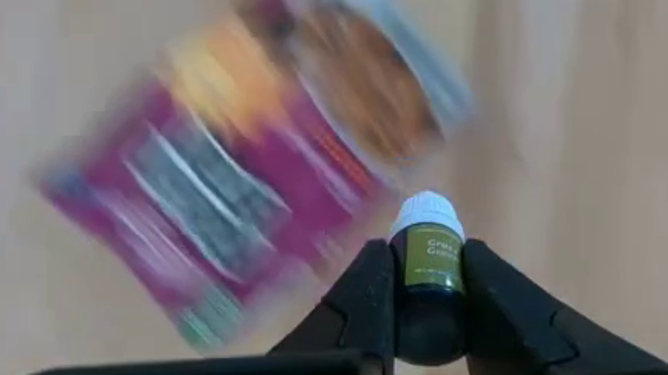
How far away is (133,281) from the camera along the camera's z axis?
191 millimetres

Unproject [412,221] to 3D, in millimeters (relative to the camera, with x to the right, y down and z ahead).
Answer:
(17, 7, 108)

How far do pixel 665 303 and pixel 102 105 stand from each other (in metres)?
0.246

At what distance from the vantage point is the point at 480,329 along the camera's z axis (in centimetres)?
8.3

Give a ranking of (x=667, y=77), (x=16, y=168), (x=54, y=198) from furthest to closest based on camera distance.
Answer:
(x=667, y=77)
(x=16, y=168)
(x=54, y=198)

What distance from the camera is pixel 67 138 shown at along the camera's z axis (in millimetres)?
188

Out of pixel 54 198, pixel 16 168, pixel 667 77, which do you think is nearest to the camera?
pixel 54 198

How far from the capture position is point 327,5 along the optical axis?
15.4 cm

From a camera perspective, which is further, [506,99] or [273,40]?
[506,99]

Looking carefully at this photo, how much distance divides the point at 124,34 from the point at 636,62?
8.34 inches

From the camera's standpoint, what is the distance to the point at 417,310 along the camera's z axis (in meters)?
0.087

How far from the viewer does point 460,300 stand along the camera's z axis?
0.087 m

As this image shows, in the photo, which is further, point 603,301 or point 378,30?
point 603,301

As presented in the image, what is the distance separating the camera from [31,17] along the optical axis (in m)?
0.187

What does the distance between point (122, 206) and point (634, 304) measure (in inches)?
8.12

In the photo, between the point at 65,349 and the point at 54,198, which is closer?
the point at 54,198

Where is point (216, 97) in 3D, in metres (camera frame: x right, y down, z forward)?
(-0.035, -0.027, 0.153)

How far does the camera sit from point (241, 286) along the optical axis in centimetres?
15.4

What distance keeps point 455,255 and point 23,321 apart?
0.165 meters

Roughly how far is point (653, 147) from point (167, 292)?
0.204 m

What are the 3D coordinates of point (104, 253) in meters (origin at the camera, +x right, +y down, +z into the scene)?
(-0.083, 0.024, 0.190)

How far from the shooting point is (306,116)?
154 millimetres

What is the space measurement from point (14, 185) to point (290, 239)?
0.348 ft
